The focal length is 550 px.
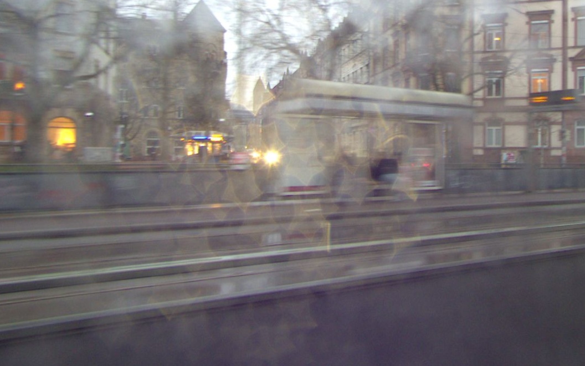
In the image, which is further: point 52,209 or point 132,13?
point 132,13

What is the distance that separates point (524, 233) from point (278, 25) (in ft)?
72.8

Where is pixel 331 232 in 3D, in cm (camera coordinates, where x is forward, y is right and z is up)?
(1327, 96, -114)

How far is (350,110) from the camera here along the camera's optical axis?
14.1m

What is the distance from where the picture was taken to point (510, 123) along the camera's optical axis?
41.8 metres

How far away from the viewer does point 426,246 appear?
50.0 ft

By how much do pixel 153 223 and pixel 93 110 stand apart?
107 ft

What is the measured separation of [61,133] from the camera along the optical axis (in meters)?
46.7

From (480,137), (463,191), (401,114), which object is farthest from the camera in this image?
(480,137)

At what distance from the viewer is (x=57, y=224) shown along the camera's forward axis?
357 inches

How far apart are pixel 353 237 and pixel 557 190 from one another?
25.0ft

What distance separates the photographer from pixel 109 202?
1120 centimetres

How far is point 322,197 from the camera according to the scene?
13568mm

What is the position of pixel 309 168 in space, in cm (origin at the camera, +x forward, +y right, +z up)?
(1342, 43, 35)

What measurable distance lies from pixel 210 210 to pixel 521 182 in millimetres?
11179

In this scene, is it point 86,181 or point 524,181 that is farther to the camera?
point 524,181

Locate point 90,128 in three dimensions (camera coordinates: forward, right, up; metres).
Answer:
(39.11, -14.34, 3.74)

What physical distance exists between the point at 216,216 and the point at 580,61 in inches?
1499

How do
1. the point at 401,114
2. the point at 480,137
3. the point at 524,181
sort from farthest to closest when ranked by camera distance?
the point at 480,137, the point at 524,181, the point at 401,114

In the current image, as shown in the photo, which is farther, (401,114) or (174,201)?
(401,114)

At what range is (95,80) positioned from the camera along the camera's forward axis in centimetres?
4129

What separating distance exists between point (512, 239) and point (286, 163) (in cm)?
580

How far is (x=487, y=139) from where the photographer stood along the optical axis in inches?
1682
